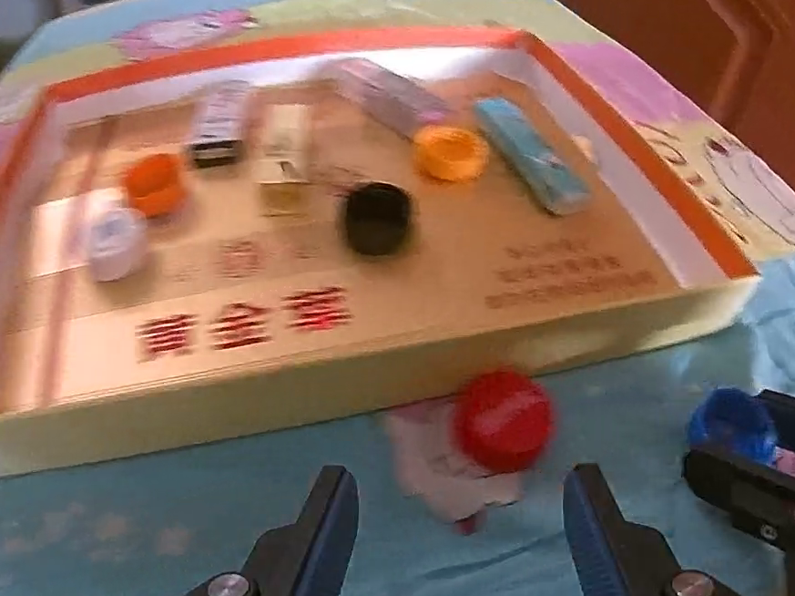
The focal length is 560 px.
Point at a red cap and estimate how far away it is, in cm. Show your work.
Position in the image: (503, 411)
Edge pixels: (461, 392), (544, 447)
Size in the image = √((544 − 461)² + (447 − 392)²) = 100 px
Physical size ≈ 3.0 cm
Distance from the camera = focal length × physical size ÷ size in the image = 560 × 3.0 ÷ 100 = 16.8 cm
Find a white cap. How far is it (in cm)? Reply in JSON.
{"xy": [117, 234], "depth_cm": 18.2}
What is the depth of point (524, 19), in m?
0.432
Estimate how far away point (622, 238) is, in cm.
24.0
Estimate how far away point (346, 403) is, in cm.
16.1
